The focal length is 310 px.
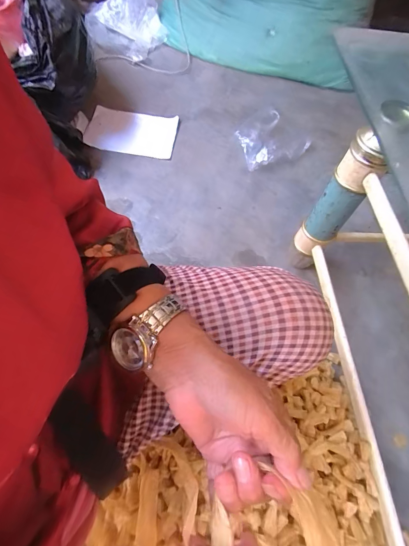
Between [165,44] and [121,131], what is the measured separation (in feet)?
1.870

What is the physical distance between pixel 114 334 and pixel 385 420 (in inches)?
27.11

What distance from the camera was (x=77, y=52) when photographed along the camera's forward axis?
28.30 inches

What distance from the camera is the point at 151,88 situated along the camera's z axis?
1.143m

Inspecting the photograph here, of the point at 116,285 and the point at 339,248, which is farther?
the point at 339,248

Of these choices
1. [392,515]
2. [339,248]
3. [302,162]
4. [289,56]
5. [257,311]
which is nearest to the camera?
[257,311]

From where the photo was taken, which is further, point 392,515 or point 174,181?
point 174,181

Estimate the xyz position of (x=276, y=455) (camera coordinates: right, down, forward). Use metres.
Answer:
(0.049, 0.121, 0.224)

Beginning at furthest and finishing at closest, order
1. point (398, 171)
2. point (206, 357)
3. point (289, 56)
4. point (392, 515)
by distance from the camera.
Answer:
point (289, 56) > point (392, 515) > point (398, 171) > point (206, 357)

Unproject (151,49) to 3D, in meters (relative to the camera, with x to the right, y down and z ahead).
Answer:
(-0.223, -0.941, 1.200)

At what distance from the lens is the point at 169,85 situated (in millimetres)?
1141

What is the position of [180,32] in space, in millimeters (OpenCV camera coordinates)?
(-104, -1042, 1228)

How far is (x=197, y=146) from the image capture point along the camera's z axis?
3.285ft

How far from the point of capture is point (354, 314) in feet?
2.559

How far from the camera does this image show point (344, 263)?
0.841 meters

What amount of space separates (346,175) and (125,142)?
2.520 ft

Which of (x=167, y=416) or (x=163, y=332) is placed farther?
(x=167, y=416)

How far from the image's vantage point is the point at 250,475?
22.2 cm

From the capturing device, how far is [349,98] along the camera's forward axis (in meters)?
1.162

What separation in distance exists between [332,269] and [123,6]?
1334 millimetres

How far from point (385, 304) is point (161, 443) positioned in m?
0.634

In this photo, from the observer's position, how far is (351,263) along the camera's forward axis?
857 mm

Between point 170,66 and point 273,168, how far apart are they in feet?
2.215
